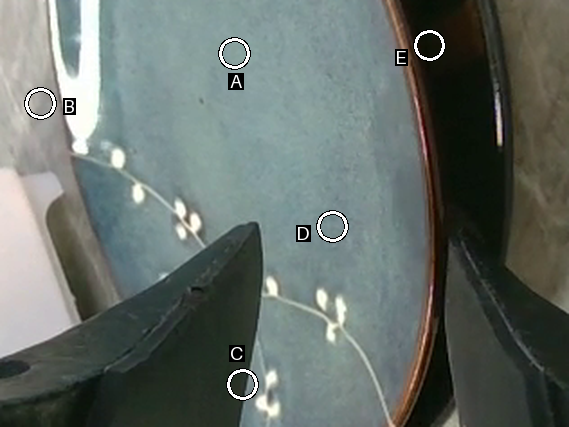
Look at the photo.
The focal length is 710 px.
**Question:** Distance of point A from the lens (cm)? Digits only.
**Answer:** 22.4

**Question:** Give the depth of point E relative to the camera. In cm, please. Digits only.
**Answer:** 13.6

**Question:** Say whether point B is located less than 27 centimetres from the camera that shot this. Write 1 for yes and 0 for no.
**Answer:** 0

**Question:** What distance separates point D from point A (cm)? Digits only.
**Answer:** 6.8

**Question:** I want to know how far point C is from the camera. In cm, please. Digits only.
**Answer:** 13.4

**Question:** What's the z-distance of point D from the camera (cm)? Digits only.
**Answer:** 19.5

